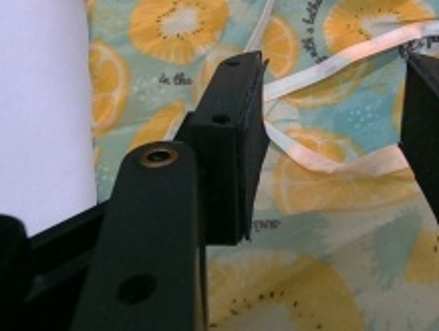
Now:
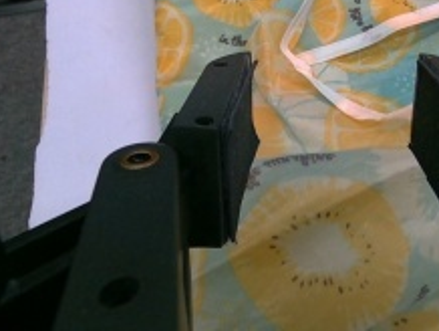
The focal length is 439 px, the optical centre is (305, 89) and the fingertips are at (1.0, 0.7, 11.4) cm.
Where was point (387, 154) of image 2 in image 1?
[337, 219]
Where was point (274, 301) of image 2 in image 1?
out of view
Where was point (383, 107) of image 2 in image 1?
[337, 148]
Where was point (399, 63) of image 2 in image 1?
[352, 95]
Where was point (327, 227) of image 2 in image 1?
[271, 308]
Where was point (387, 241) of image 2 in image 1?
[339, 318]
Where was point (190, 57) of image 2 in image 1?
[128, 101]
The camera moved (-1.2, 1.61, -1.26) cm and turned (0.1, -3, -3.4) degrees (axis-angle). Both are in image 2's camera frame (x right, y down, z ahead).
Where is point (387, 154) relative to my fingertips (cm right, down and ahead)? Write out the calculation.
Same point in image 1: (337, 219)
Lens distortion: small
Without the rotation = (337, 219) rotated by (-0.1, 3, 3.4) degrees = (352, 223)
Disparity in y = 223 − 154 = 69 px
Pixels from centre = 223 − 89 = 134 px
Depth = (focal length × move down − pixels from centre × move ahead) / disparity = (439 × 1.61 − 134 × (-1.26)) / 69 = (706.79 − (-168.84)) / 69 = 875.63 / 69 = 12.7 cm
Right of the camera = (x − centre x) × depth / focal length = (387 − 305) × 12.7 / 439 = 2.4 cm
Down from the camera = (y − centre y) × depth / focal length = (154 − 89) × 12.7 / 439 = 1.9 cm
From the fingertips = (right, down, depth) − fingertips = (2.4, 1.9, 12.7) − (1.0, 0.7, 11.4) = (1.4, 1.2, 1.3) cm
Would the fingertips close on that exact spot? maybe
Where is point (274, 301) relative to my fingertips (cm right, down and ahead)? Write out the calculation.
Same point in image 1: out of view, so can't triangulate
Depth by eye ≈ 12.4 cm
Right of the camera = (x − centre x) × depth / focal length = (274 − 305) × 12.4 / 439 = -0.9 cm
Down from the camera = (y − centre y) × depth / focal length = (301 − 89) × 12.4 / 439 = 6.0 cm
From the fingertips = (right, down, depth) − fingertips = (-0.9, 6.0, 12.4) − (1.0, 0.7, 11.4) = (-1.9, 5.3, 1.0) cm
Would the fingertips close on that exact spot? no
